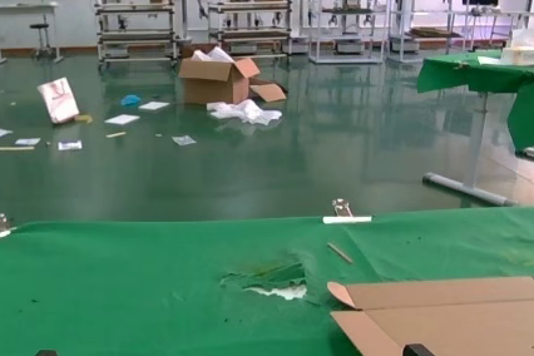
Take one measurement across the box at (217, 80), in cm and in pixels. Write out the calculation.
Actual size ≈ 62.0 cm
Endpoints: (183, 82), (248, 80)
Apparent size = √((248 - 183)² + (82 - 80)²) = 65 px
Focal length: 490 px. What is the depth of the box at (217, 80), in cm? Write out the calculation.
Distance = focal length · actual size / apparent size = 490 · 62.0 / 65 = 467.4 cm
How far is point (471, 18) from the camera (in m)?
6.900
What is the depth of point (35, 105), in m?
4.750
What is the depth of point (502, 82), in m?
2.207
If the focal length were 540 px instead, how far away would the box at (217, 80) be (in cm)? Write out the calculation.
Distance = focal length · actual size / apparent size = 540 · 62.0 / 65 = 515.1 cm
